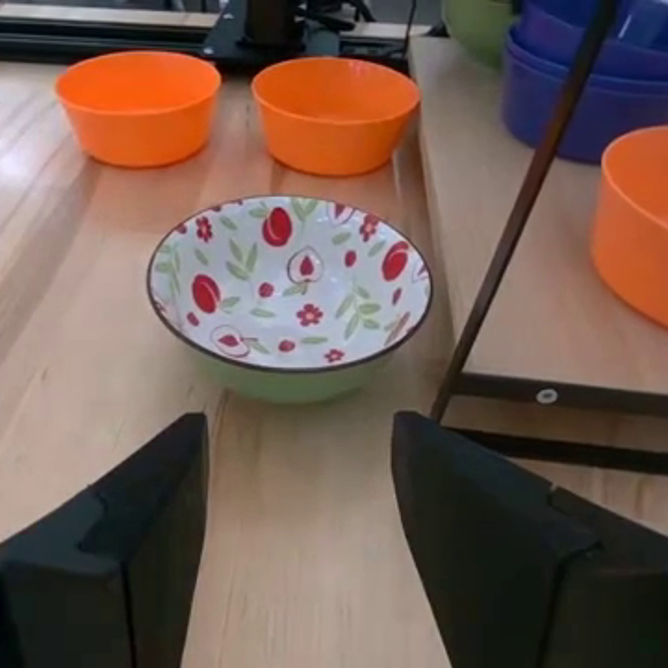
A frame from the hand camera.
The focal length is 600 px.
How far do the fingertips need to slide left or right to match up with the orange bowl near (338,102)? 5.8 centimeters to the right
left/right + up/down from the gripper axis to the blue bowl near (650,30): 23.6 centimeters to the right and 11.0 centimeters up
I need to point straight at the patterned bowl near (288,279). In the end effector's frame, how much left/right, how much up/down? 0.9 centimeters to the right and 2.1 centimeters down
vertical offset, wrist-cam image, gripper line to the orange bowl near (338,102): 7.0 centimeters up
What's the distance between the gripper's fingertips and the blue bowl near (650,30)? Approximately 40.9 centimeters
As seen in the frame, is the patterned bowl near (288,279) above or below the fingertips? Above
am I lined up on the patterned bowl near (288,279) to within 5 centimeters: Yes
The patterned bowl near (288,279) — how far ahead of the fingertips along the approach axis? Approximately 20.5 centimeters
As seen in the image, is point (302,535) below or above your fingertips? Below
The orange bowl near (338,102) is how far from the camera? Approximately 47.2 centimeters
